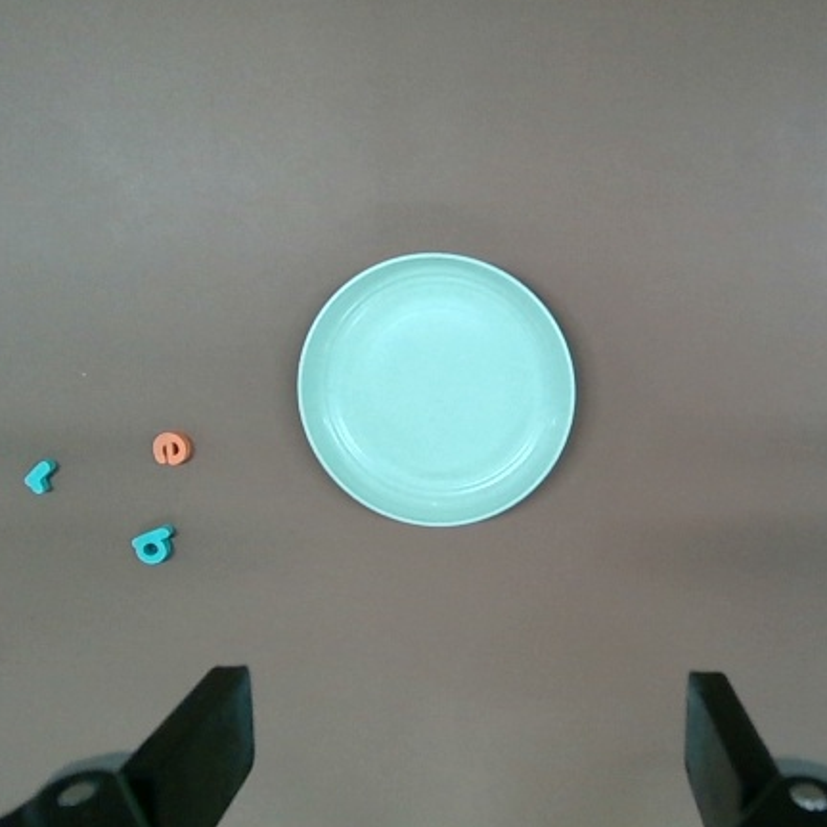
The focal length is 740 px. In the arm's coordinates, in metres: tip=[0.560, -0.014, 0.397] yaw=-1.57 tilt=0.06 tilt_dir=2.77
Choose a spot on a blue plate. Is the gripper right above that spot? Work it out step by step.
Blue plate: at (437, 381)
Going straight down, the gripper lands at: (516, 409)
Gap right in the image: about -0.058 m
Gap up in the image: about 0.021 m
Image right, in the arm's axes = (cos(yaw), sin(yaw)) = (cos(-1.57), sin(-1.57)) = (0.001, -1.000)
Image up, in the arm's axes = (-sin(yaw), cos(yaw)) = (1.000, 0.001)
Move = gap right * image right + gap up * image up = -0.058 * (0.001, -1.000) + 0.021 * (1.000, 0.001) = (0.021, 0.058) m
Goal = tip + move = (0.560, -0.014) + (0.021, 0.058) = (0.581, 0.044) m
Distance to move = sqrt(0.021^2 + 0.058^2) = 0.062 m
Lined up (within 0.02 m)? 0.062 >= 0.02, so no
